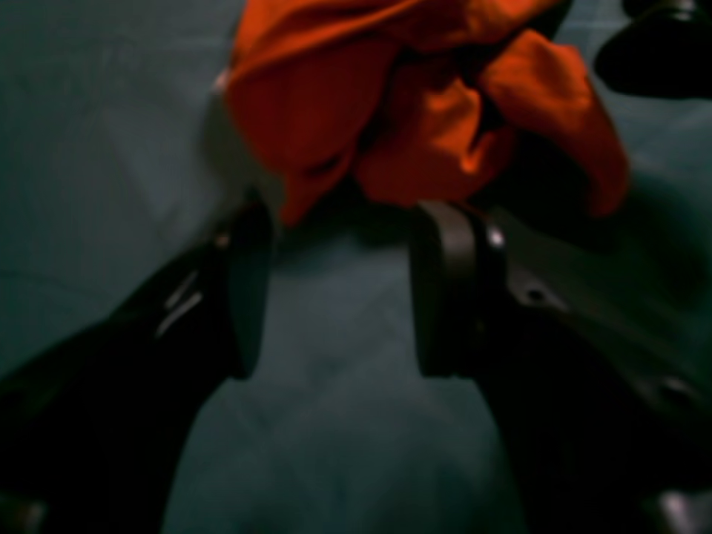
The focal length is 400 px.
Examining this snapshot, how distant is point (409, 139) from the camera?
18.4 cm

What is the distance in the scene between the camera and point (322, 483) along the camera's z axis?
17.0cm

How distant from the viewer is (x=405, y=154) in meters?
0.188

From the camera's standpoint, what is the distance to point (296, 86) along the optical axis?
17.5 cm

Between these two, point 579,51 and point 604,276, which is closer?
point 604,276

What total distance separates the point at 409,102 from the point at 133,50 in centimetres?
21.2

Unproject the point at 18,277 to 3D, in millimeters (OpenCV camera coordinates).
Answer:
(-190, 6, 224)

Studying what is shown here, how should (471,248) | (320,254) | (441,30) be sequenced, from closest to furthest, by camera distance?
(471,248) → (441,30) → (320,254)

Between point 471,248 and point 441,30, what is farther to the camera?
point 441,30

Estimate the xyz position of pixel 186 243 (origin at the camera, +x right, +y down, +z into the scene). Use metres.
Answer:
(-0.092, -0.013, 0.218)

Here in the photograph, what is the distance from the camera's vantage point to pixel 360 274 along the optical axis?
0.657 ft

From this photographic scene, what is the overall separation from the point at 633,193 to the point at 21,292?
12.84 inches

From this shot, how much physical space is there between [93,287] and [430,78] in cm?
20.3

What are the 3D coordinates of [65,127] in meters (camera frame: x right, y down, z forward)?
(-0.187, -0.090, 0.258)

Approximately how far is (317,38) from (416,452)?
0.177 metres

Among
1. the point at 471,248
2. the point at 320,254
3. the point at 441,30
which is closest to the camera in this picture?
the point at 471,248

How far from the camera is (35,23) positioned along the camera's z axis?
0.975 ft

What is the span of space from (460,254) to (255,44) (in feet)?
0.472

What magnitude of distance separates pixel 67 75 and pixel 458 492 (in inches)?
13.61

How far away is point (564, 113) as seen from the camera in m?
0.169

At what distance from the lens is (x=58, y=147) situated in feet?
0.829

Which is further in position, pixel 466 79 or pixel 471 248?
pixel 466 79

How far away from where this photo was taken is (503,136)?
194 millimetres
